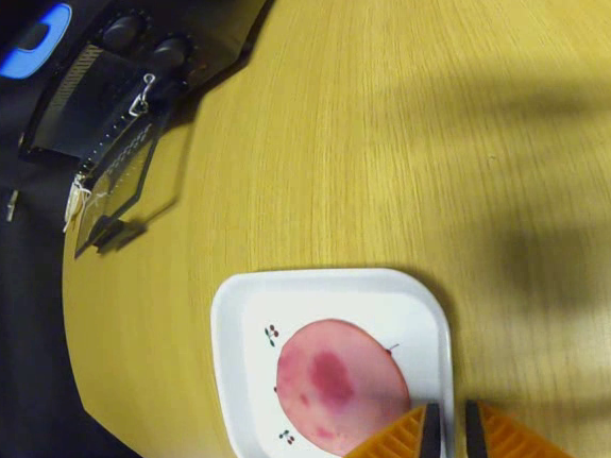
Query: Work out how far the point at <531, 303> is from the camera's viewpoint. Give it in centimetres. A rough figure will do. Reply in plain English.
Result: From the viewpoint of this photo, the point at <531, 303> is 12 cm away.
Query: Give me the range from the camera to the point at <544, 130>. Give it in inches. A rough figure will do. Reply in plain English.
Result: From the lens, the point at <544, 130> is about 5 in away.
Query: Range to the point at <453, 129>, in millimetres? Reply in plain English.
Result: Seen from the camera, the point at <453, 129> lies at a depth of 166 mm.
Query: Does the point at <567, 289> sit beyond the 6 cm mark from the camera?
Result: Yes.
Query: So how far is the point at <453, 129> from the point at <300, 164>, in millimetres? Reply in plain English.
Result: Between the point at <453, 129> and the point at <300, 164>, the distance is 101 mm.
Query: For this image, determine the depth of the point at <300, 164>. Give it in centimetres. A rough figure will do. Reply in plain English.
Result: The point at <300, 164> sits 23 cm from the camera.
